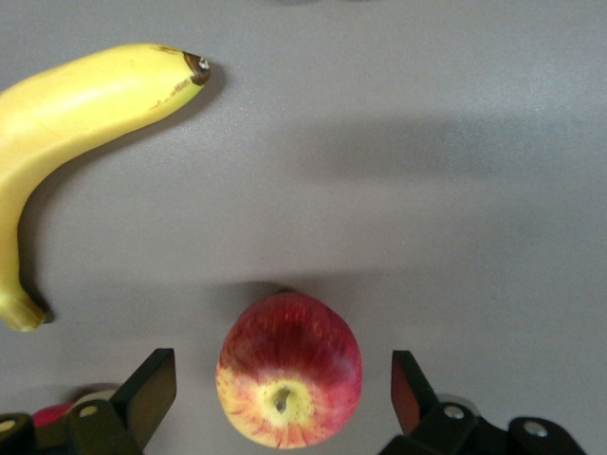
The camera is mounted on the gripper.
[request] Which direction should the apple at (289, 367) be nudged, right or left, to bring it sideways toward the banana at (71, 123) in the picture?
[reply] Left.
[request] Pulling the banana at (71, 123) toward the side edge of the photo it's closest to: left or right?
[reply] Left.
[request] Reading the image line by line, starting at the top like a page of text, which of the banana at (71, 123) or the apple at (289, 367) comes earlier?
[reply] The banana.
[request] Reading the image from its top edge downward, does the banana at (71, 123) come before the apple at (289, 367)?
[reply] Yes.
